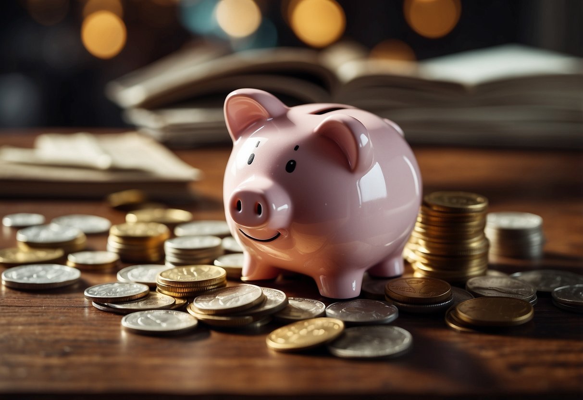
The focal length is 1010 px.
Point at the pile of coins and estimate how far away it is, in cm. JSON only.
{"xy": [238, 306], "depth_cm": 31.4}
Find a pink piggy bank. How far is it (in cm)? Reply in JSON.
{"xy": [317, 192], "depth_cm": 32.6}
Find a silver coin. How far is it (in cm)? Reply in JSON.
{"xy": [371, 342], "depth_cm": 29.8}
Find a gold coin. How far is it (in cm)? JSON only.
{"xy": [495, 311], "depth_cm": 31.8}
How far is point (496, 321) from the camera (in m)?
0.310
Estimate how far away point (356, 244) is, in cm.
33.4
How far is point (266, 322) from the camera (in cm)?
31.7
